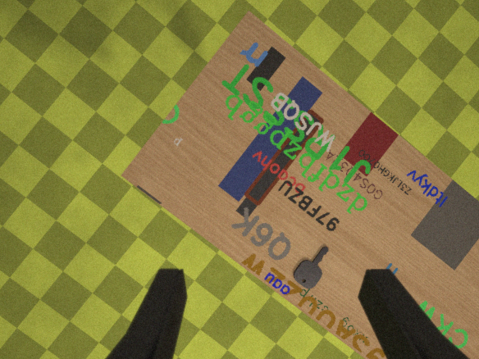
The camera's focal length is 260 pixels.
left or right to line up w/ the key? Right.
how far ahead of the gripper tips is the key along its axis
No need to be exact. ~13 cm.
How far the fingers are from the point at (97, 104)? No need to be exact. ~25 cm.
